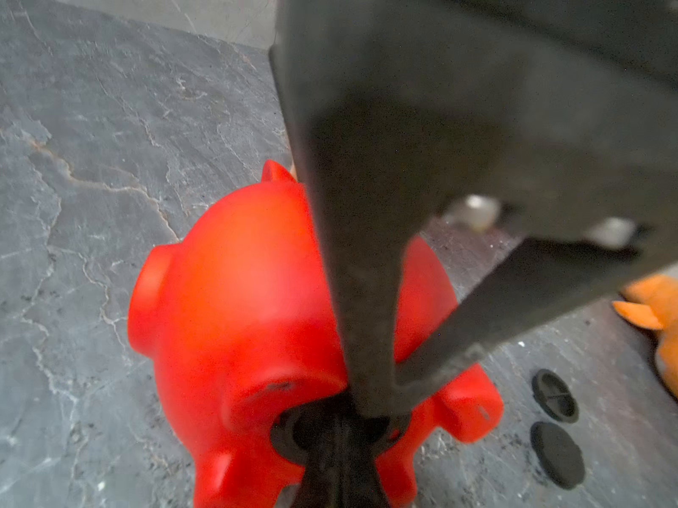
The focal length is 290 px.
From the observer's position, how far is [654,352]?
12.29 inches

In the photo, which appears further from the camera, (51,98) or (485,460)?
(51,98)

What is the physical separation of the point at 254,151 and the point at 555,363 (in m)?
0.32

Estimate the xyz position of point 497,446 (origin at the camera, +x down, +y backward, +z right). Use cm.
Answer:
(11.1, -17.5, 9.9)

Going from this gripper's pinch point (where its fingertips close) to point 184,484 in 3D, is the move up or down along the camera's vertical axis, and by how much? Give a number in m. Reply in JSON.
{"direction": "down", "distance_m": 0.035}

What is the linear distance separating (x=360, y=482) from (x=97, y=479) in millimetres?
109

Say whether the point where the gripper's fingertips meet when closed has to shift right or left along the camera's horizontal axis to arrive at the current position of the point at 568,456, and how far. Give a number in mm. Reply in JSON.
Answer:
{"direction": "right", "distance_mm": 149}

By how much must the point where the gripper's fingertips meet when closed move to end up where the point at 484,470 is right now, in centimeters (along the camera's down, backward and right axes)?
(6.5, -6.7, 8.1)

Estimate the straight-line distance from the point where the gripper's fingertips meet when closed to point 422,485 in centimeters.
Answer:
8.8

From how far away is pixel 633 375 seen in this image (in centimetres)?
27.2

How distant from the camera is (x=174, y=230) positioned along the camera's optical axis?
0.604ft

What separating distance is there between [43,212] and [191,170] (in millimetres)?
87

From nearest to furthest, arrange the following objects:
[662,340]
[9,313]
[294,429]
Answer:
1. [294,429]
2. [9,313]
3. [662,340]

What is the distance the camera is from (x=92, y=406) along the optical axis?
12.0 centimetres

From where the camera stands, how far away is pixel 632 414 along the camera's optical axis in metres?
0.24

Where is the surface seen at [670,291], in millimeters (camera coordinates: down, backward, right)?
(40, -315, 375)

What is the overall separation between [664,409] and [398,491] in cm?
32.7

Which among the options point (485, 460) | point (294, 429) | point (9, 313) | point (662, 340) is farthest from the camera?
point (662, 340)

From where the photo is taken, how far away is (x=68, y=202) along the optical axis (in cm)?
17.0

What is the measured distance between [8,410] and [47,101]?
207 millimetres

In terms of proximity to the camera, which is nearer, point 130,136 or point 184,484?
point 184,484

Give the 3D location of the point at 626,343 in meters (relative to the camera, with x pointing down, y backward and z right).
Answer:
(0.091, -0.302, 0.311)

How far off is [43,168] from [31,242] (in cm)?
5.6

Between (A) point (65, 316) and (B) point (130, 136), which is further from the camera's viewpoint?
(B) point (130, 136)

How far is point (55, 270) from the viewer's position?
14.5 centimetres

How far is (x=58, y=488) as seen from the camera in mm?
104

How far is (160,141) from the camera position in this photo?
229mm
